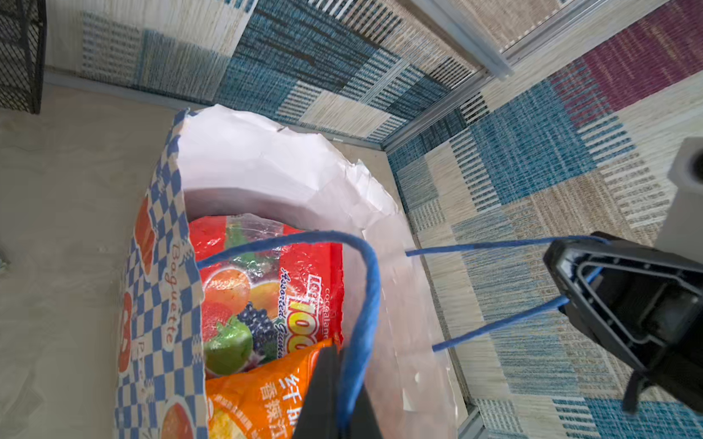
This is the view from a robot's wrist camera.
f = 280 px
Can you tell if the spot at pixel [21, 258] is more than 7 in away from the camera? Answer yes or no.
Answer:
Yes.
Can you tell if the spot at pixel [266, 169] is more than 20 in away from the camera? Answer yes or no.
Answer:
No.
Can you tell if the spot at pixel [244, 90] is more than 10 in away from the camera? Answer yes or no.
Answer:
Yes.
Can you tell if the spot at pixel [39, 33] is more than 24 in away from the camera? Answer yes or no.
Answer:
No.
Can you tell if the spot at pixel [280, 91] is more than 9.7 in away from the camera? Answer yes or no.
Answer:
Yes.
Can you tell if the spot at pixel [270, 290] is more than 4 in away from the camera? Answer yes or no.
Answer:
Yes.
